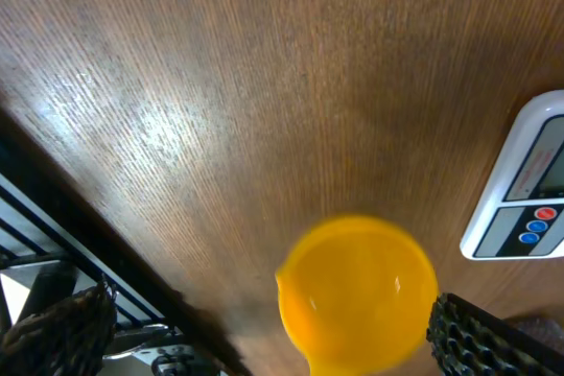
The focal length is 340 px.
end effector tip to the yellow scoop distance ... 7 centimeters
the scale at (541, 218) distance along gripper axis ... 12 centimeters
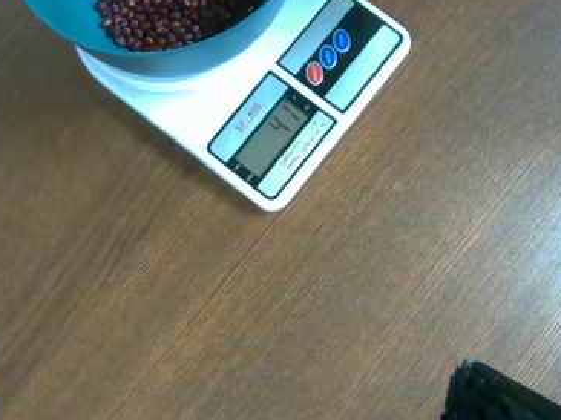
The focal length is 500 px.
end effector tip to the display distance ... 25 centimeters
